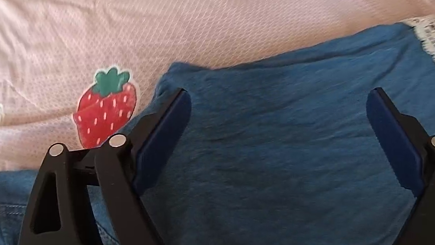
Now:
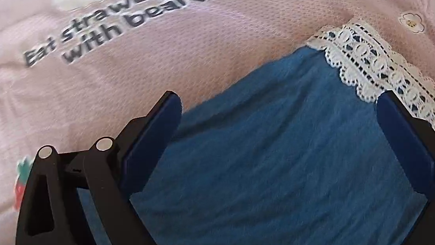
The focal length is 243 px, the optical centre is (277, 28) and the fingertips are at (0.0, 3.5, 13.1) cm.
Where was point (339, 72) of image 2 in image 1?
[421, 44]
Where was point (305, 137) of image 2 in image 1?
[405, 78]
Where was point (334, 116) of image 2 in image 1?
[421, 70]
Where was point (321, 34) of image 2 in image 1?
[409, 19]
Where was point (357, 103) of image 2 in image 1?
out of view
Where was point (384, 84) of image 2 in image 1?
out of view
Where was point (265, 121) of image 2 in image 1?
[379, 61]
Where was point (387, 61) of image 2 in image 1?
out of view
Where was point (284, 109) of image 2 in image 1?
[392, 56]
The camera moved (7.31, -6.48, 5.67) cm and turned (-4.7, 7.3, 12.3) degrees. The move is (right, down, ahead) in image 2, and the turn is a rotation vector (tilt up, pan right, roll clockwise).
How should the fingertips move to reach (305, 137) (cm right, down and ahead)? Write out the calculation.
Match in image 1: (405, 78)
Lens distortion: noticeable, but triangulation still works here
Corrected for the turn = (405, 78) rotated by (4.7, -7.3, -12.3) degrees = (372, 32)
Shift in y = 32 - 137 = -105 px
Pixels from centre = 32 - 28 = 4 px
Depth = (focal length · move down - pixels from centre · move ahead) / shift = (243 · (-6.48) - 4 · 5.67) / (-105) = (-1574.64 - 22.68) / (-105) = -1597.32 / (-105) = 15.2 cm
Right of the camera ≈ 1.9 cm
Down from the camera ≈ 7.4 cm
From the fingertips = (right, down, depth) - fingertips = (1.9, 7.4, 15.2) - (0.0, 3.5, 13.1) = (1.9, 3.9, 2.1) cm
Would the fingertips close on that exact spot? no
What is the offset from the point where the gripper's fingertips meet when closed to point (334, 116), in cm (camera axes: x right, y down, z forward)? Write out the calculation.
Match in image 1: (421, 70)
Lens distortion: noticeable, but triangulation still works here
Corrected for the turn = (421, 70) rotated by (4.7, -7.3, -12.3) degrees = (385, 22)
Shift in y = 22 - 116 = -94 px
Pixels from centre = 22 - 28 = -6 px
Depth = (focal length · move down - pixels from centre · move ahead) / shift = (243 · (-6.48) - (-6) · 5.67) / (-94) = (-1574.64 - (-34.02)) / (-94) = -1540.62 / (-94) = 16.4 cm
Right of the camera ≈ 4.2 cm
Down from the camera ≈ 6.4 cm
From the fingertips = (right, down, depth) - fingertips = (4.2, 6.4, 16.4) - (0.0, 3.5, 13.1) = (4.2, 2.9, 3.3) cm
Would the fingertips close on that exact spot? no
